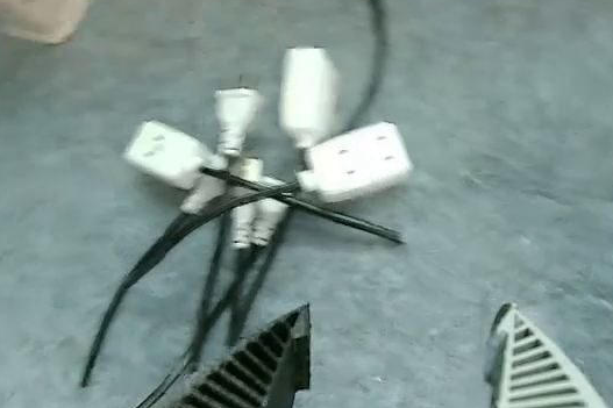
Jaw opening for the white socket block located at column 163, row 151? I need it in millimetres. approximately 30 mm
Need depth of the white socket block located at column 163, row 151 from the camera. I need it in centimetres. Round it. approximately 31 cm
